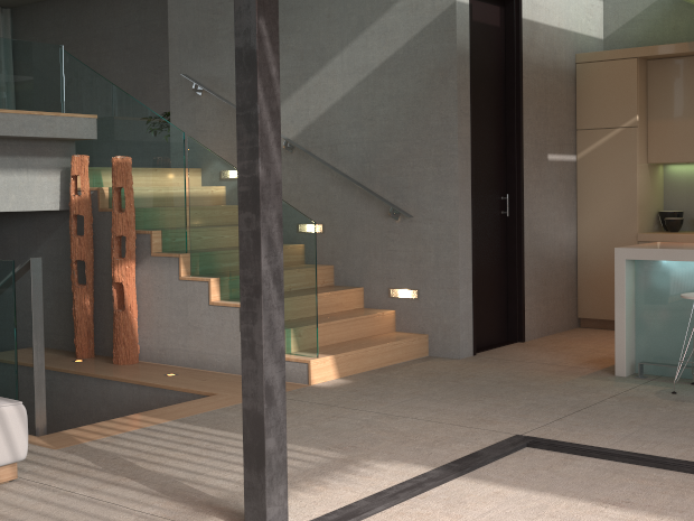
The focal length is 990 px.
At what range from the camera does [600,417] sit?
18.6 feet

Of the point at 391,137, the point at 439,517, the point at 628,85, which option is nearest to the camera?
the point at 439,517

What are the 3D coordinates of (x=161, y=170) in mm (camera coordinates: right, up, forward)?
(-1446, 702, 7774)

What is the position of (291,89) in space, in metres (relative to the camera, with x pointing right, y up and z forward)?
(-0.48, 1.50, 8.64)

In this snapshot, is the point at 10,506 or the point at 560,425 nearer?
the point at 10,506

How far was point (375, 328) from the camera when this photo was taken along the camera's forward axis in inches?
310

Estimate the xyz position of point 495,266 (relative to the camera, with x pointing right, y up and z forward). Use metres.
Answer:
(1.26, -0.05, 8.35)

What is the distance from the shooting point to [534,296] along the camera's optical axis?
861cm

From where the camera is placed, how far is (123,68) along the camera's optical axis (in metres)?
14.2

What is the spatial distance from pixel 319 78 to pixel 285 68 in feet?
1.32

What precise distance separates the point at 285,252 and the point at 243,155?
3.20 meters

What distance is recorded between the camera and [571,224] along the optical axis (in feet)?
30.0

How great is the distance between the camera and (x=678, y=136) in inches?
345

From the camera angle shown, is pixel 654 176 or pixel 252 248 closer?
pixel 252 248

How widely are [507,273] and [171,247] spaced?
2855 mm

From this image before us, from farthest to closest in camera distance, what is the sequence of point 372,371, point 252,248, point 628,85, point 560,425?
1. point 628,85
2. point 372,371
3. point 560,425
4. point 252,248

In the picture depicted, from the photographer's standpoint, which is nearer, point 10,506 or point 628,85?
point 10,506

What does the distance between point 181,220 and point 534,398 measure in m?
3.07

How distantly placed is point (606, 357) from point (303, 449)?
336cm

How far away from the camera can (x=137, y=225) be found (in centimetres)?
800

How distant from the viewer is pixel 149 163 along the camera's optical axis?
7857mm

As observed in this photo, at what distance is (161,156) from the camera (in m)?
7.76

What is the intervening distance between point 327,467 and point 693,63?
5697mm
